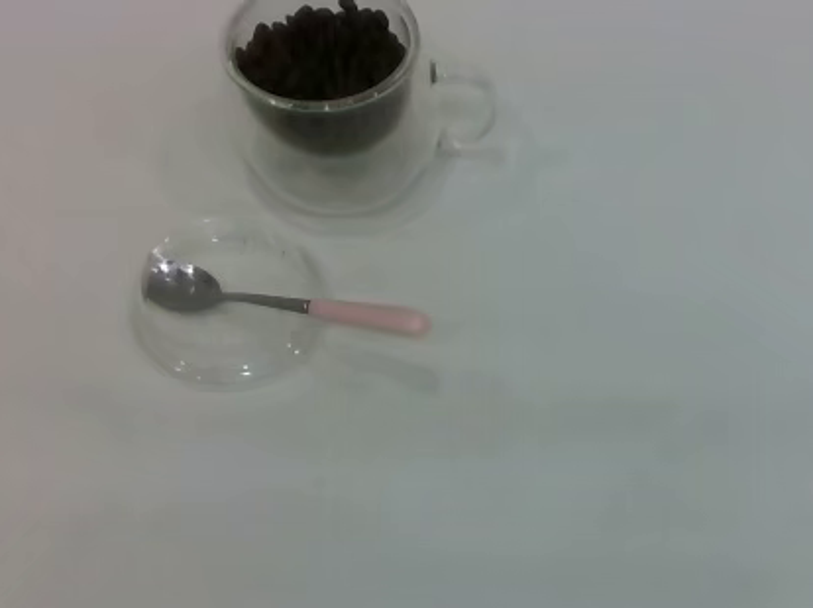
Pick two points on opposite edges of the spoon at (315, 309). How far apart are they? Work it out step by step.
Real span ≈ 13.3 cm
Endpoints: (144, 281), (429, 328)
Apparent span = √((429 − 144)² + (328 − 281)²) = 289 px
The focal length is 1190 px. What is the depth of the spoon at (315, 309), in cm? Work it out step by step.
Depth = focal length × real span ÷ apparent span = 1190 × 13.3 ÷ 289 = 54.8 cm
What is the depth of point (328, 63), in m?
0.540
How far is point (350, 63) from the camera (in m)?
0.543
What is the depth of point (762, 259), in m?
0.575
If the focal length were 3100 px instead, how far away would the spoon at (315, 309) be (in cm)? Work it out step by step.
Depth = focal length × real span ÷ apparent span = 3100 × 13.3 ÷ 289 = 142.7 cm
